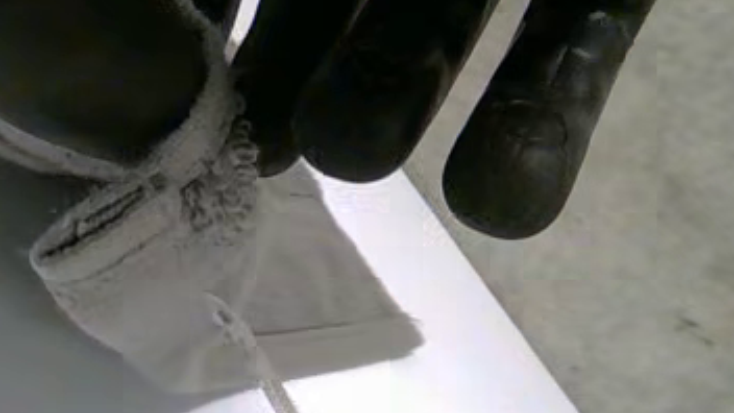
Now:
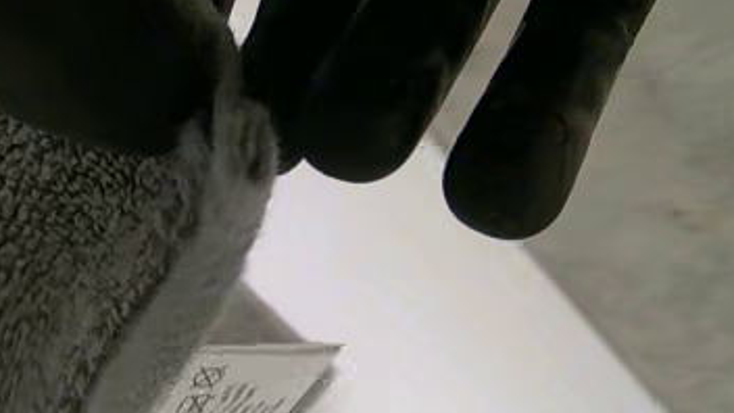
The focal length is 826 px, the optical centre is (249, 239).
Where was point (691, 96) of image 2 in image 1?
[717, 206]
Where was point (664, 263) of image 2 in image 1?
[676, 374]
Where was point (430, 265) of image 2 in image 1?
[453, 359]
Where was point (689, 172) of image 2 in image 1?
[709, 282]
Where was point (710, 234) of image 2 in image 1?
[726, 349]
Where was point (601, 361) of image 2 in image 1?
out of view
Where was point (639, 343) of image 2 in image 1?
out of view
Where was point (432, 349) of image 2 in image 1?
out of view
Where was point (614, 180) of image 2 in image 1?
[630, 283]
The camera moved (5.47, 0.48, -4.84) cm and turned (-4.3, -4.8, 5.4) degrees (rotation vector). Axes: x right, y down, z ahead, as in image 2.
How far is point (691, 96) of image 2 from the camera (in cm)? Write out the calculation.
Same point in image 1: (717, 206)
Lens distortion: small
Corrected for the turn = (717, 206) rotated by (4.3, 4.8, -5.4) degrees = (809, 90)
Disparity in x = 809 − 691 = 118 px
Pixels from centre = 809 − 249 = 560 px
Depth = (focal length × move right − pixels from centre × move ahead) ÷ disparity = (826 × 5.47 − 560 × (-4.84)) ÷ 118 = (4518.22 − (-2710.4)) ÷ 118 = 7228.62 ÷ 118 = 61.3 cm
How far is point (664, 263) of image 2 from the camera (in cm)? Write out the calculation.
Same point in image 1: (676, 374)
Lens distortion: small
Corrected for the turn = (676, 374) rotated by (4.3, 4.8, -5.4) degrees = (773, 270)
Disparity in x = 773 − 664 = 109 px
Pixels from centre = 773 − 249 = 524 px
Depth = (focal length × move right − pixels from centre × move ahead) ÷ disparity = (826 × 5.47 − 524 × (-4.84)) ÷ 109 = (4518.22 − (-2536.16)) ÷ 109 = 7054.38 ÷ 109 = 64.7 cm
